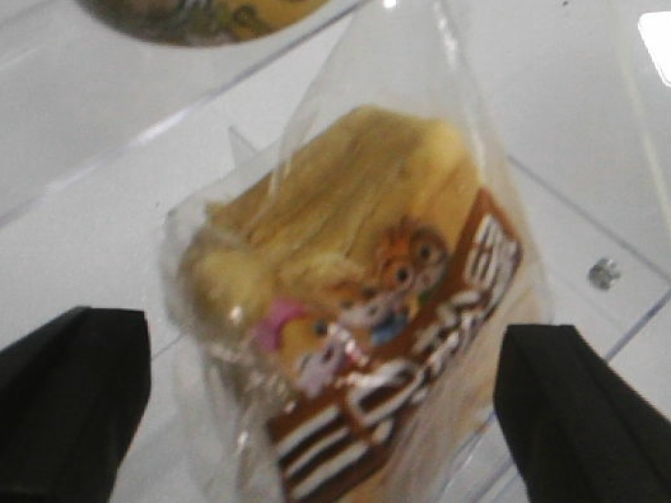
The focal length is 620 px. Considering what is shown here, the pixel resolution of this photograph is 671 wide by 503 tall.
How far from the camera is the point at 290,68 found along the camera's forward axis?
15.33 inches

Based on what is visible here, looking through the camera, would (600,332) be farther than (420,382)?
Yes

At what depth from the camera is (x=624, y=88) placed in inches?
14.84

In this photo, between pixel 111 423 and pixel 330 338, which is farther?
pixel 330 338

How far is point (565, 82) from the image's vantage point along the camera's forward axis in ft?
1.251

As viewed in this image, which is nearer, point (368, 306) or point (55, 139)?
point (368, 306)

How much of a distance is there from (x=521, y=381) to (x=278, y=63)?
1.082ft

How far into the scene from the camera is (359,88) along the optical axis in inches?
15.04

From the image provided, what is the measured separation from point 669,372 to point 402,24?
260mm

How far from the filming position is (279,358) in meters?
0.131

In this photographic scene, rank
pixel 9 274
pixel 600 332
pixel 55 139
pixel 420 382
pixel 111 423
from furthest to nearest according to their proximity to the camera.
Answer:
pixel 55 139 → pixel 9 274 → pixel 600 332 → pixel 420 382 → pixel 111 423

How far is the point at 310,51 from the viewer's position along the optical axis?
39.6cm

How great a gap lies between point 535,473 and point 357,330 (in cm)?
5.0

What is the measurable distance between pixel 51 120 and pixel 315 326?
0.306 meters

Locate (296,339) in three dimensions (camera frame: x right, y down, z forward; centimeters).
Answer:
(-0.8, 1.8, 13.3)

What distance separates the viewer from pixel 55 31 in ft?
1.357

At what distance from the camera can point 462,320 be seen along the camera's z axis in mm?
147

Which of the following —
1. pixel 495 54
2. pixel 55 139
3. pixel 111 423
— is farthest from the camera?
pixel 495 54

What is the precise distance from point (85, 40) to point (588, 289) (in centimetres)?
34.4

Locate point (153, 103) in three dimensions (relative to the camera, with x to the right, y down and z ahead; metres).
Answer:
(-0.112, -0.091, 0.379)

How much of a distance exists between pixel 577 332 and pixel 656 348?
0.221 metres

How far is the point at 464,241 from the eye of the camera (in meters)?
0.164

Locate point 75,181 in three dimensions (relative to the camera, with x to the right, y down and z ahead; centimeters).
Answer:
(-14.6, -3.9, 35.0)
